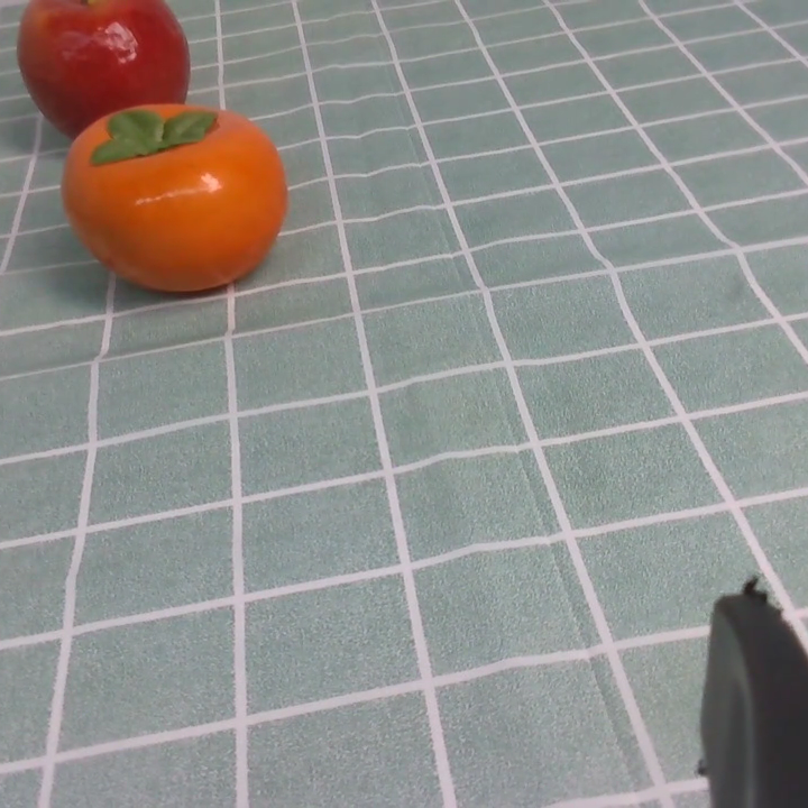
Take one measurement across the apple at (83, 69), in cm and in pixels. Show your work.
True size ~ 7.7 cm
Opposite edges: (20, 69), (190, 69)
Apparent size = 190 - 20 = 170 px
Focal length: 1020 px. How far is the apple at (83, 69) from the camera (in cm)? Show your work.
Distance = focal length * true size / apparent size = 1020 * 7.7 / 170 = 46.2 cm
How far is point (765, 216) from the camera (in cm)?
40.3
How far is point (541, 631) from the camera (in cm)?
26.9
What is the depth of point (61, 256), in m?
0.445
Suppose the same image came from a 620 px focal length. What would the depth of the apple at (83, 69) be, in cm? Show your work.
Distance = focal length * true size / apparent size = 620 * 7.7 / 170 = 28.1 cm
